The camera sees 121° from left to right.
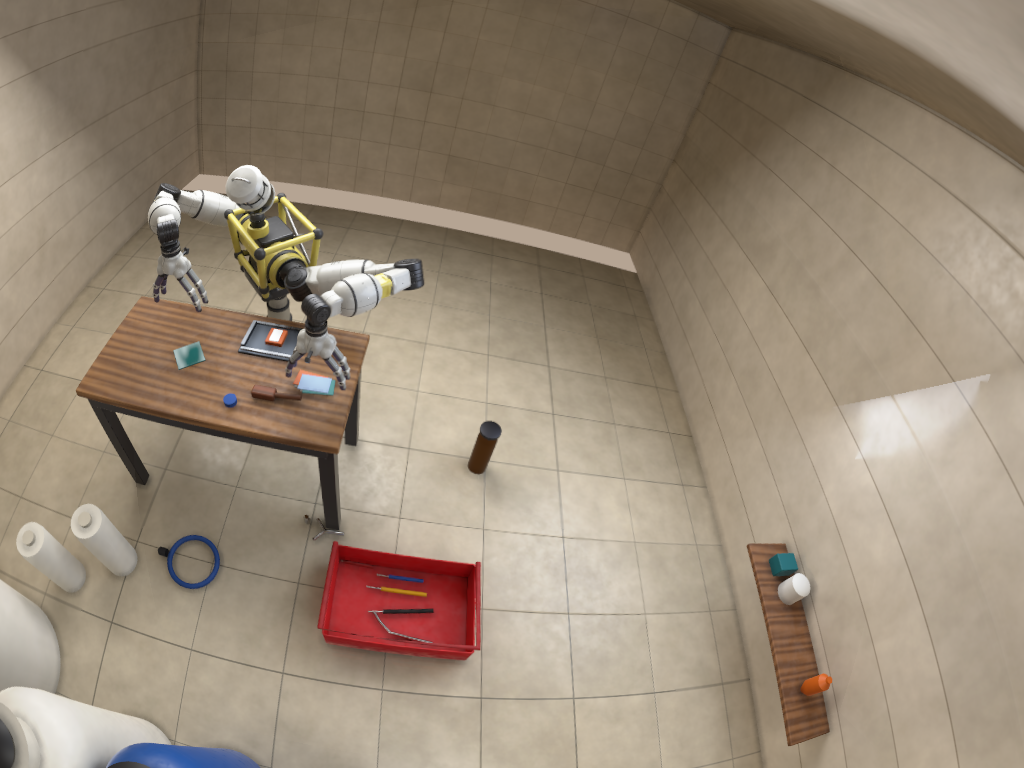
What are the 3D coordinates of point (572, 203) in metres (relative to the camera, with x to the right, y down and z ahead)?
(0.625, -1.865, 4.746)

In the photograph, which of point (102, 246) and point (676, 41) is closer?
point (102, 246)

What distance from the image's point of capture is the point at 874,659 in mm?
1469

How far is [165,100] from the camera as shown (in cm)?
307.7

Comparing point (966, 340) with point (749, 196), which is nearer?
point (966, 340)

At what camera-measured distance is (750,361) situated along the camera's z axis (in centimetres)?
289.0

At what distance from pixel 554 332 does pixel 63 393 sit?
363.8 cm

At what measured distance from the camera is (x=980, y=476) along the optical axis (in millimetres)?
1219

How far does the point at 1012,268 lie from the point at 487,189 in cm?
440.4

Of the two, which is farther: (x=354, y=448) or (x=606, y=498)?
(x=606, y=498)

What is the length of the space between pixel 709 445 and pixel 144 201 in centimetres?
519.7

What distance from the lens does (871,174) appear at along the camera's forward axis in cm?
192.2

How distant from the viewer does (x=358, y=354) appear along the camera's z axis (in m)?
2.050

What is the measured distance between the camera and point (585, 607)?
2327mm

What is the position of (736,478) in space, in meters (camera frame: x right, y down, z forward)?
(1.431, 0.602, 2.825)

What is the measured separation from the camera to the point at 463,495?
2.611 m

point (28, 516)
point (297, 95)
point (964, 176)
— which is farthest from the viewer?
point (297, 95)

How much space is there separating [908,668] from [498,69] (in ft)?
16.442

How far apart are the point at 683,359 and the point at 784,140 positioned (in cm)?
188.7

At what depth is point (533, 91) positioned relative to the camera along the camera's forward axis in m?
3.881

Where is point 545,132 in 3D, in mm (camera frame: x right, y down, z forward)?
(319, -2394, 4183)

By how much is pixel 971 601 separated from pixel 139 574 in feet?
11.835

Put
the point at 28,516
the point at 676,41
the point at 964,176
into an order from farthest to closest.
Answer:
the point at 676,41 → the point at 28,516 → the point at 964,176
